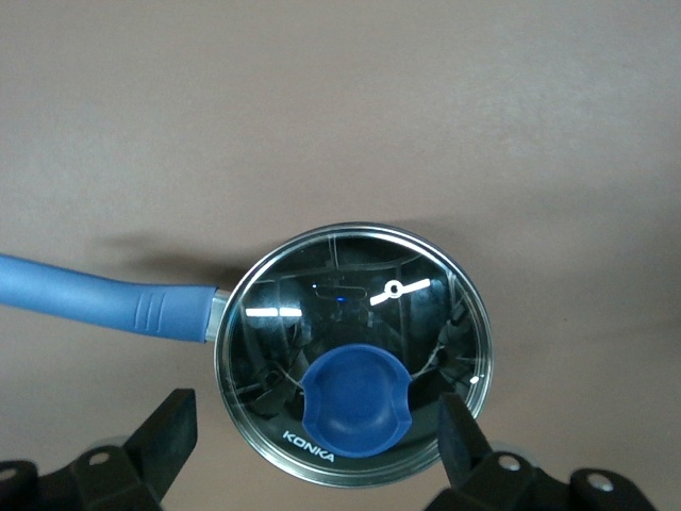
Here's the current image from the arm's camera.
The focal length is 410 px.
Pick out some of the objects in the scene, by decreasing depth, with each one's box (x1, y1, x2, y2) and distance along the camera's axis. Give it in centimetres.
- glass pot lid: [215, 224, 493, 487], 26.0 cm
- blue handled pan: [0, 224, 493, 488], 20.5 cm

